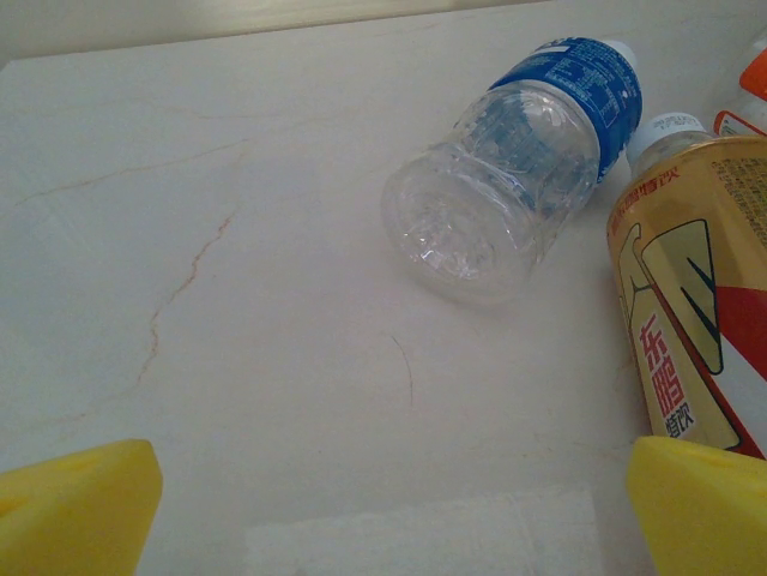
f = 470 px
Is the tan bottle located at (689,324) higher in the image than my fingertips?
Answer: Yes.
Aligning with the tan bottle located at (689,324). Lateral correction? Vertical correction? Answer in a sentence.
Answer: Pointing the fingers straight at the tan bottle located at (689,324) calls for a shift of 8.0 cm right and 0.9 cm up.
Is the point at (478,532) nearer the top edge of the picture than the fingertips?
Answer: No.
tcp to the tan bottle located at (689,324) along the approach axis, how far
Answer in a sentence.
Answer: The approach depth from the fingertips to the tan bottle located at (689,324) is about 4.0 cm.
